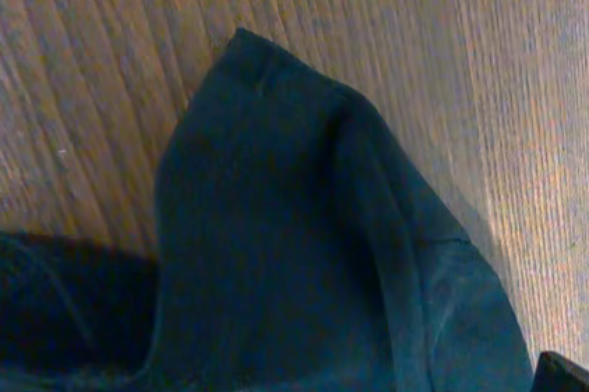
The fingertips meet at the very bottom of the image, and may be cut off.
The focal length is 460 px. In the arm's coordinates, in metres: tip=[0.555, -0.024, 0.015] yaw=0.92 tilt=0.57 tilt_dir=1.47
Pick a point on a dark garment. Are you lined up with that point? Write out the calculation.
Dark garment: at (317, 348)
Where the gripper would land: (301, 341)
Gap right in the image ≈ 0.005 m
Gap up in the image ≈ -0.003 m
Image right, in the arm's axes = (cos(yaw), sin(yaw)) = (cos(0.92), sin(0.92)) = (0.606, 0.796)
Image up, in the arm's axes = (-sin(yaw), cos(yaw)) = (-0.796, 0.606)
Move = gap right * image right + gap up * image up = 0.005 * (0.606, 0.796) + (-0.003) * (-0.796, 0.606) = (0.005, 0.002) m
Target = tip + move = (0.555, -0.024) + (0.005, 0.002) = (0.560, -0.022) m
Distance to move = sqrt(0.005^2 + 0.002^2) = 0.005 m
Lined up (within 0.02 m)? 0.005 < 0.02, so yes
